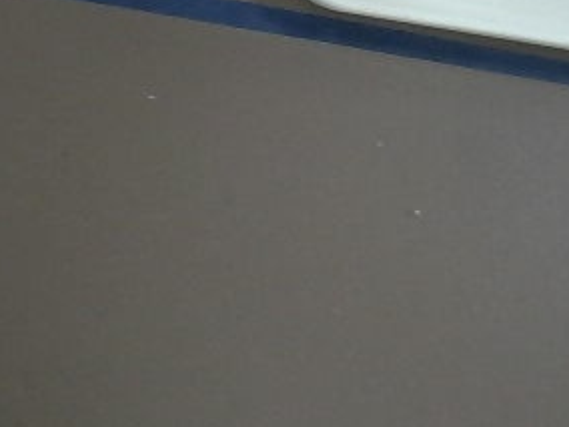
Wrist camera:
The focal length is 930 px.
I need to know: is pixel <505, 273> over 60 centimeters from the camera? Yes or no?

no

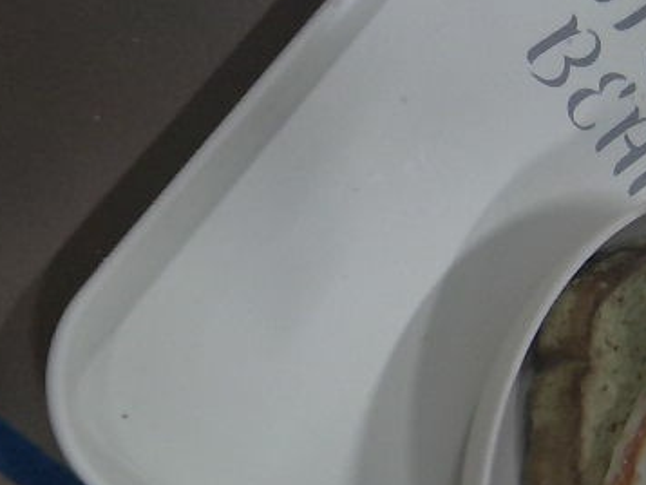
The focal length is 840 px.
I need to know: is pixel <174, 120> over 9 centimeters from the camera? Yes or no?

yes

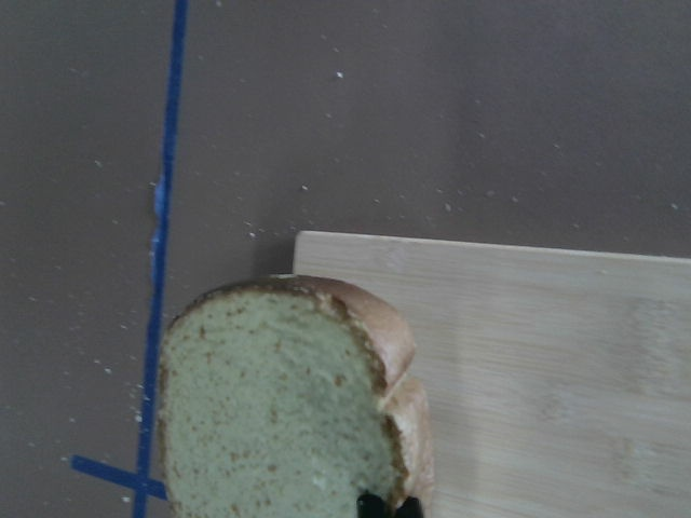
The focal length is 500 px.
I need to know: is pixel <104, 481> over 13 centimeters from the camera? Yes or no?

yes

